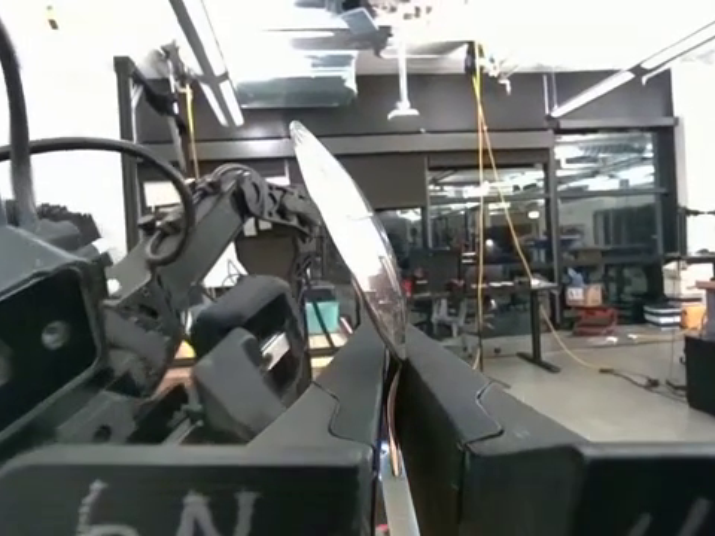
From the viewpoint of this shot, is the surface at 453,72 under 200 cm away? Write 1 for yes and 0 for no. 0
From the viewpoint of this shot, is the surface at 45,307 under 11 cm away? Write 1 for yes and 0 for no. 0
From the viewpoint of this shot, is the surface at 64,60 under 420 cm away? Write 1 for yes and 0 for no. 1
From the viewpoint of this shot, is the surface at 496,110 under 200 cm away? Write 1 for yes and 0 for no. 0
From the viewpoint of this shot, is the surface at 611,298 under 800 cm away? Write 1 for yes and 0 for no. 1
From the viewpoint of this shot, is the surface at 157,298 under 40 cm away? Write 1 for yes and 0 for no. 1
